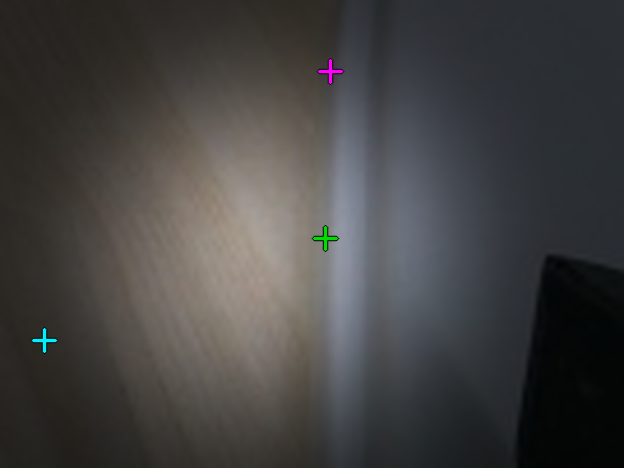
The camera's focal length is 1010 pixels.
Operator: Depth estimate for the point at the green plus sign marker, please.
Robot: 5.7 in
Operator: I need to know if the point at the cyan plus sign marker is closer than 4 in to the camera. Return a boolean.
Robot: false
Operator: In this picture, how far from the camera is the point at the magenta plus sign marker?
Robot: 6.2 in
